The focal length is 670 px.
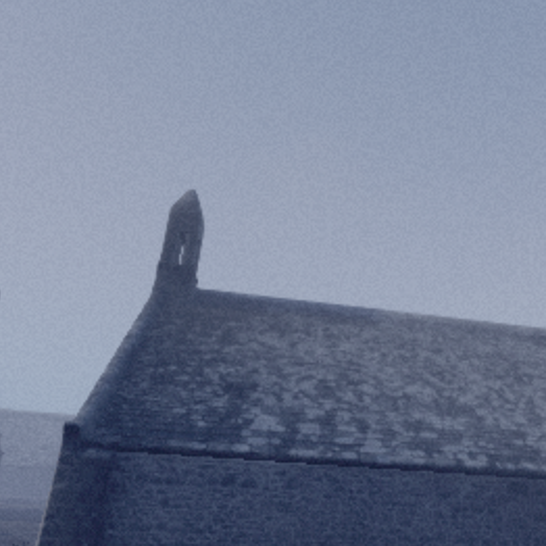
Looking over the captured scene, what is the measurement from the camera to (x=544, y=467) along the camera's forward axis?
63.0 ft

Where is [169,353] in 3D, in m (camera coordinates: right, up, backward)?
(-3.09, -2.60, -23.26)

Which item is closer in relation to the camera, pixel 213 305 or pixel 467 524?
pixel 467 524

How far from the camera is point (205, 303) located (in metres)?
26.4

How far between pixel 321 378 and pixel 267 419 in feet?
9.36

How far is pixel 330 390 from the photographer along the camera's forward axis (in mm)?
21993

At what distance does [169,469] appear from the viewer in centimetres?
1923

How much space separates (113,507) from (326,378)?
7.35m

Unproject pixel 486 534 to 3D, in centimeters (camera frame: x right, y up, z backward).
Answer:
(624, -755, -1869)

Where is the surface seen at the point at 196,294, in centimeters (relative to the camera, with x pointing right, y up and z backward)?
(-261, -81, -2696)

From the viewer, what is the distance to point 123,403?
20.8m

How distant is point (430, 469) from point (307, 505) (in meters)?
3.61

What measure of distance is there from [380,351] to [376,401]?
310 centimetres

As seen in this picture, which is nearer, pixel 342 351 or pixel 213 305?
pixel 342 351

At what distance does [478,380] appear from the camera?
76.1 ft

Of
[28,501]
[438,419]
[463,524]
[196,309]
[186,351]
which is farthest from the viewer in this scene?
[28,501]

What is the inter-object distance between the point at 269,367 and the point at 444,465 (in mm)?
6774

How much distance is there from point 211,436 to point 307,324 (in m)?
7.25

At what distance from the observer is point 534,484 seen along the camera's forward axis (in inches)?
752

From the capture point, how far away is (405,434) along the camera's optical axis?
20263mm

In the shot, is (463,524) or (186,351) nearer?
(463,524)

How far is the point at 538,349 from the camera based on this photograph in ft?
85.0

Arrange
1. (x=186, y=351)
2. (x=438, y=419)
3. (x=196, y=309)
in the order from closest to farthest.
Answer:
(x=438, y=419), (x=186, y=351), (x=196, y=309)
